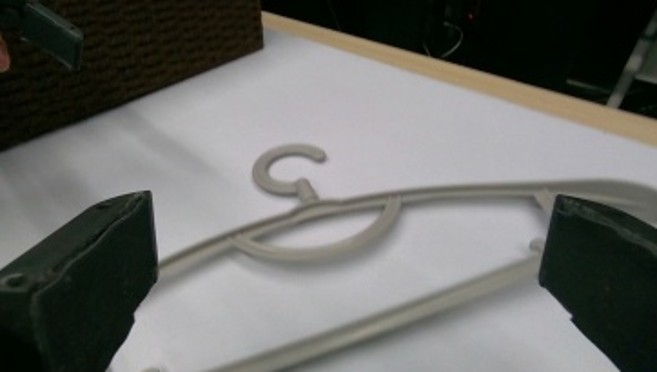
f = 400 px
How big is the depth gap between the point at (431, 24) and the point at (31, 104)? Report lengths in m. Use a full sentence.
Subtracting the depth of the point at (31, 104) from that of the point at (431, 24) gives 1.206 m.
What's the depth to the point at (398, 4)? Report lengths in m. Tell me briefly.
The depth of the point at (398, 4) is 1.420 m.
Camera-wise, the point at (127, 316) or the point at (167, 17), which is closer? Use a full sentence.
Comparing how far the point at (127, 316) and the point at (167, 17) are from the camera, the nearer is the point at (127, 316).
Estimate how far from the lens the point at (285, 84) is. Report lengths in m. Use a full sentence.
Measured from the camera, the point at (285, 84) is 0.448 m away.
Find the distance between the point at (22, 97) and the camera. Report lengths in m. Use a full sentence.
The image puts the point at (22, 97) at a depth of 0.344 m.
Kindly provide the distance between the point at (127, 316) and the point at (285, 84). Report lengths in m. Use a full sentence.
Measured point to point, the point at (127, 316) and the point at (285, 84) are 0.397 m apart.
